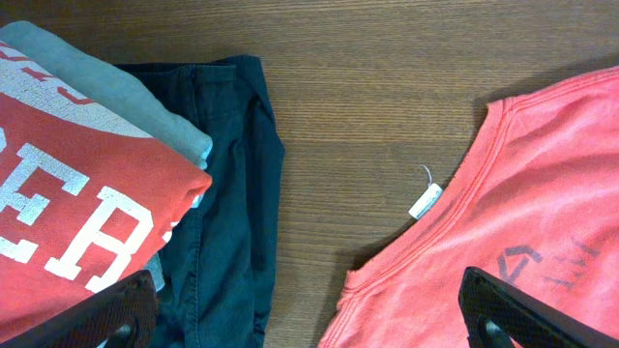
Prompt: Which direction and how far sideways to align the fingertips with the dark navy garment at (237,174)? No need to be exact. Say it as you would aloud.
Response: Left six centimetres.

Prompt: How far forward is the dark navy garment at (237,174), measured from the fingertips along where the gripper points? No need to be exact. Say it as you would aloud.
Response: Fifteen centimetres.

